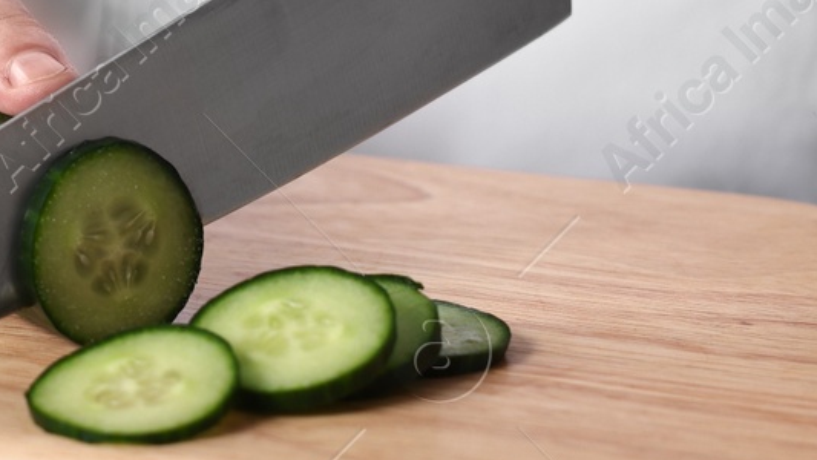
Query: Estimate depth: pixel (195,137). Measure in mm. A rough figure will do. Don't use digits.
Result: seven hundred twenty-two millimetres
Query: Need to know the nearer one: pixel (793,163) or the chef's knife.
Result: the chef's knife
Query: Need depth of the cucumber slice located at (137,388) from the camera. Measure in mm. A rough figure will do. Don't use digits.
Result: six hundred fifty-eight millimetres
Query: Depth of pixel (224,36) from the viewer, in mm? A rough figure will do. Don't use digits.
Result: seven hundred sixteen millimetres
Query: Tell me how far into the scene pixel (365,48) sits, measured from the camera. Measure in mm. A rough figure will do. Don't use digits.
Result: seven hundred twenty-six millimetres
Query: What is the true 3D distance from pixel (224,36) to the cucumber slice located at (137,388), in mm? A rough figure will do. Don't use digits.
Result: ninety-three millimetres
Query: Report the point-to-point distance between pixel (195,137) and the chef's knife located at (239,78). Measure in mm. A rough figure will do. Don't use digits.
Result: sixteen millimetres
